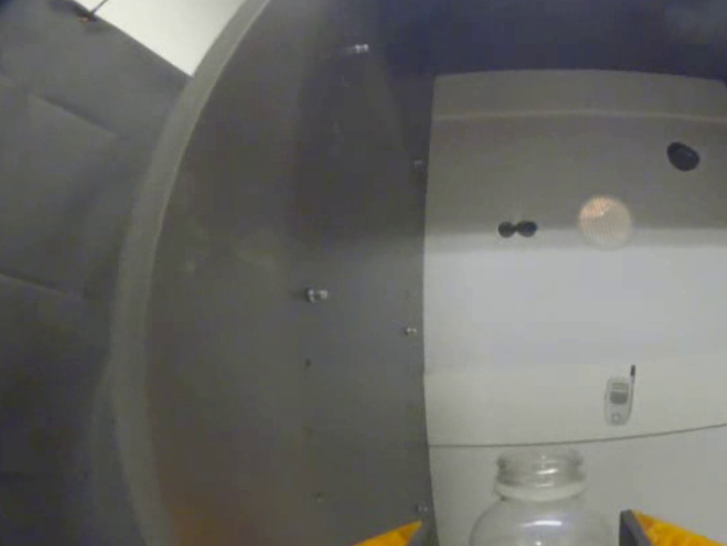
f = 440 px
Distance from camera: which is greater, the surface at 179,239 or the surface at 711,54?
The surface at 711,54.

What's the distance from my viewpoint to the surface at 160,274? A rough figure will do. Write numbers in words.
Eleven centimetres.

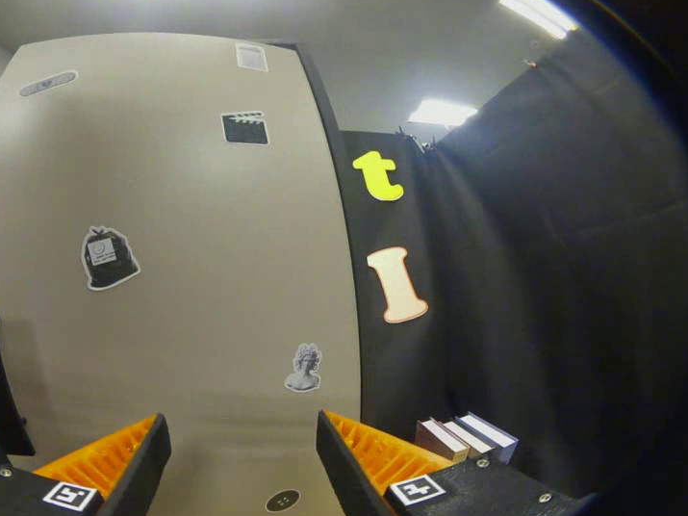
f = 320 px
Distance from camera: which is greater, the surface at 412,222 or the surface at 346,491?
The surface at 412,222.

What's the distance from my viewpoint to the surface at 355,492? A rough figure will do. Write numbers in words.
Eight centimetres.

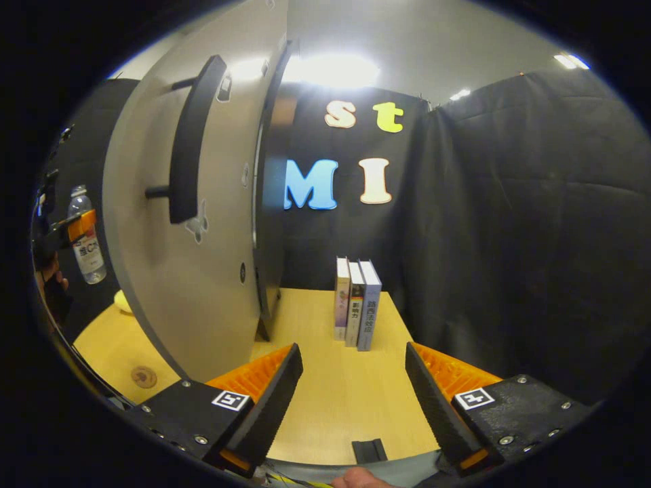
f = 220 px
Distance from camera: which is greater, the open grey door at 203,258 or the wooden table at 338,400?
The wooden table.

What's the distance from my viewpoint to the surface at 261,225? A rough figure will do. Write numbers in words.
Forty-four centimetres.

